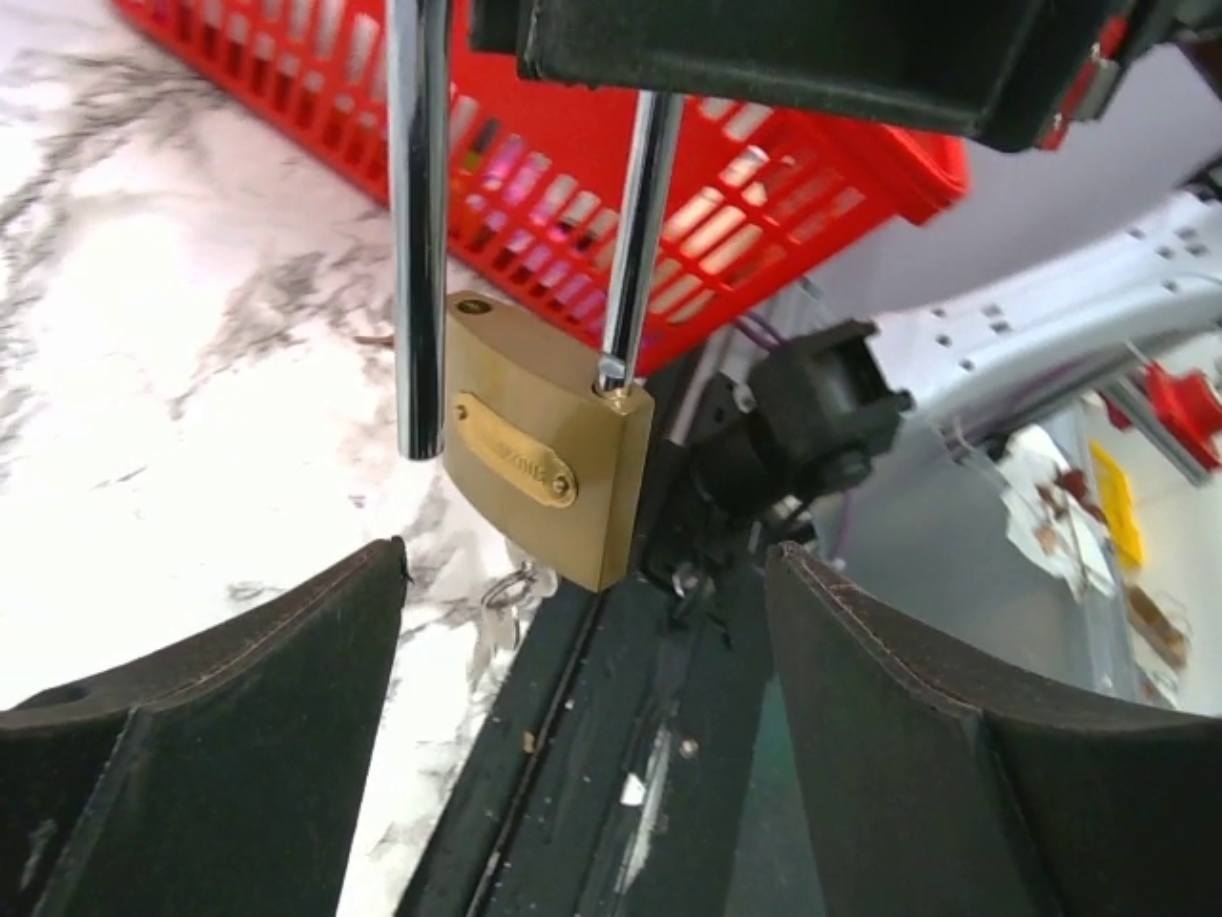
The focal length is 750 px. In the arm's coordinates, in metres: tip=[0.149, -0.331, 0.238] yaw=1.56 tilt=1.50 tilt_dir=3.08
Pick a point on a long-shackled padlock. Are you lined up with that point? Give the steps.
Long-shackled padlock: at (548, 419)
Spot straight below the gripper: (581, 564)
Error right in the image ≈ -0.016 m
Error up in the image ≈ 0.020 m
Image right, in the arm's axes = (cos(yaw), sin(yaw)) = (cos(1.56), sin(1.56)) = (0.011, 1.000)
Image up, in the arm's axes = (-sin(yaw), cos(yaw)) = (-1.000, 0.011)
Move = error right × image right + error up × image up = -0.016 × (0.011, 1.000) + 0.020 × (-1.000, 0.011) = (-0.020, -0.016) m
New position = tip + move = (0.149, -0.331) + (-0.020, -0.016) = (0.129, -0.347) m
Distance to move = √((-0.020)² + (-0.016)²) = 0.026 m
Lined up (within 0.02 m)? 0.026 ≥ 0.02, so no
